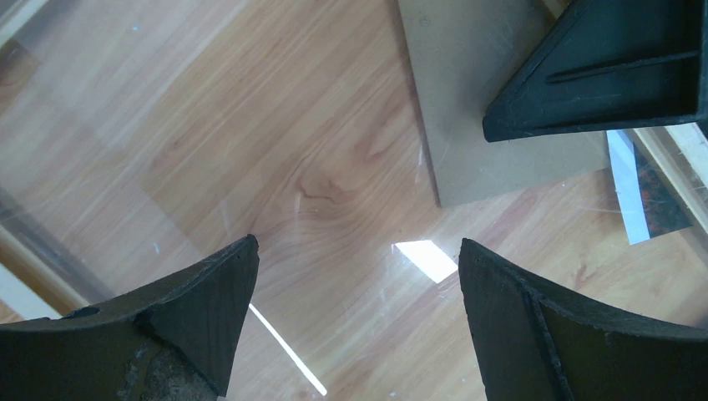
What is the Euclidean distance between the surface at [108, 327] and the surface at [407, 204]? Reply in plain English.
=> Close to 6.9 in.
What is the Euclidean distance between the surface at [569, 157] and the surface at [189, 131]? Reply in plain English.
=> Close to 9.0 in.
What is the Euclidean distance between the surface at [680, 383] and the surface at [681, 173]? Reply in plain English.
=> Close to 8.5 in.
